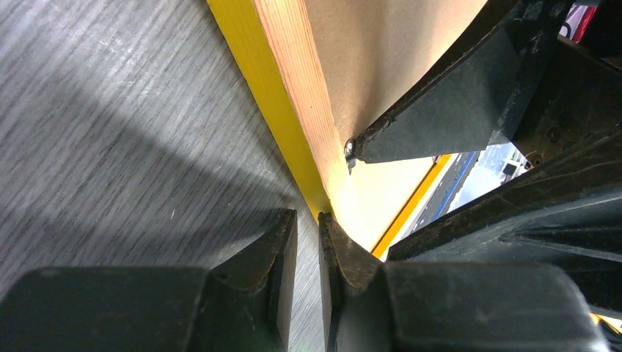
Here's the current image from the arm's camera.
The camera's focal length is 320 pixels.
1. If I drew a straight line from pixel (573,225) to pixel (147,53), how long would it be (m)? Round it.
0.12 m
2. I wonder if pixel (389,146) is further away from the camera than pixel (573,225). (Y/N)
Y
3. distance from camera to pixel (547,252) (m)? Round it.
0.09 m
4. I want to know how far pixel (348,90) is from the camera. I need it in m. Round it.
0.13 m
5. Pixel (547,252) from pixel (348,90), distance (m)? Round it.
0.09 m
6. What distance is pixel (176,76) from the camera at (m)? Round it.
0.08 m
